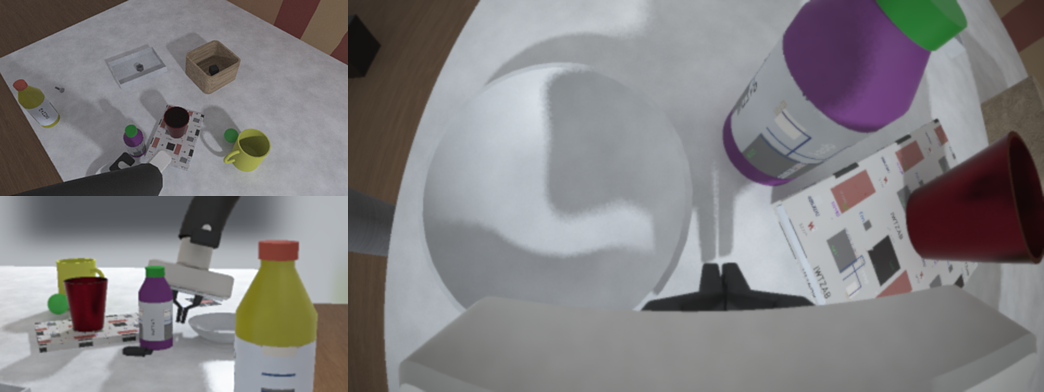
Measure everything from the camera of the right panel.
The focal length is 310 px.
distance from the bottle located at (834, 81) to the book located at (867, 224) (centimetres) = 11.0
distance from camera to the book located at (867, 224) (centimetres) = 15.9
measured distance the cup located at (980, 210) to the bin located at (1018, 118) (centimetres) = 25.4
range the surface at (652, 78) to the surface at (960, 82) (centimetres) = 35.7
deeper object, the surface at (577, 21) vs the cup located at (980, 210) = surface at (577, 21)
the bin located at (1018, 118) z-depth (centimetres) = 20.1
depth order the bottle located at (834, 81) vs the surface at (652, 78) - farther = surface at (652, 78)
